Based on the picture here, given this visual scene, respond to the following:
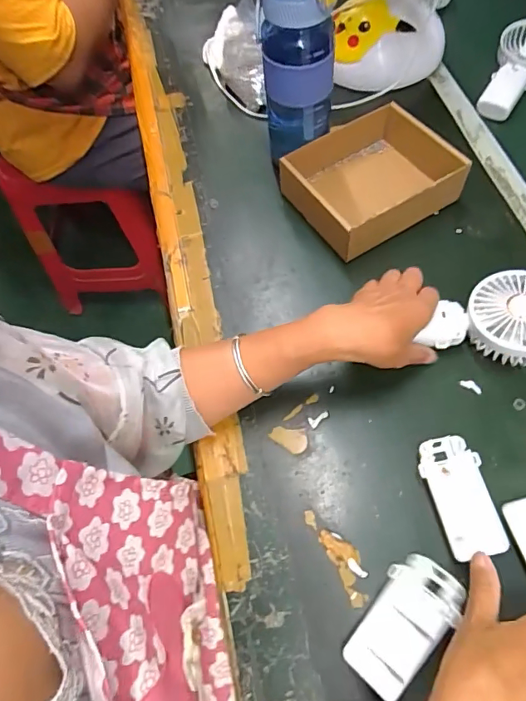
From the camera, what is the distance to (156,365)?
0.391 meters

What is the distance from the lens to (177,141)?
24.56 inches

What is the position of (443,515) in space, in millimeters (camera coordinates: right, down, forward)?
(147, 134, 379)

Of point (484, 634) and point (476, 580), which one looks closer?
point (484, 634)

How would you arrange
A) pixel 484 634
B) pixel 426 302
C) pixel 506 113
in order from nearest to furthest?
pixel 484 634, pixel 426 302, pixel 506 113

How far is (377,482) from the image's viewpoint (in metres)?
0.405

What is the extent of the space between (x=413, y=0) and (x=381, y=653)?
2.436ft

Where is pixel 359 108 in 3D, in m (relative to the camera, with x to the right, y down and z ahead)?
(0.126, -0.316, 0.602)

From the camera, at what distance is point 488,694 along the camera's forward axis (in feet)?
0.852

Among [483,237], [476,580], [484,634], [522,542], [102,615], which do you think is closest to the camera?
[102,615]

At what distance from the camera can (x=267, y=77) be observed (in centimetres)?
48.3

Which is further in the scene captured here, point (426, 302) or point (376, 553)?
point (426, 302)

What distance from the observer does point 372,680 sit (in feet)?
1.078

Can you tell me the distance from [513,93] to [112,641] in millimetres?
771

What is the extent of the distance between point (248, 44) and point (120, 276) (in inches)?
29.21

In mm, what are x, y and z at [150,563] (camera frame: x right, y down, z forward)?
(-72, 138, 308)

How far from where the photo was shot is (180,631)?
30.7cm

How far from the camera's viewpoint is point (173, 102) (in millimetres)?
659

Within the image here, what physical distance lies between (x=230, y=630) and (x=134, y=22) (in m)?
0.870

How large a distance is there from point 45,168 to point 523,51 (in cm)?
81.5

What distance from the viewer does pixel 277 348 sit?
385mm

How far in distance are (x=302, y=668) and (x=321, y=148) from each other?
51.3 cm

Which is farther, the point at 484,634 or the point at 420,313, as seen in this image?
the point at 420,313
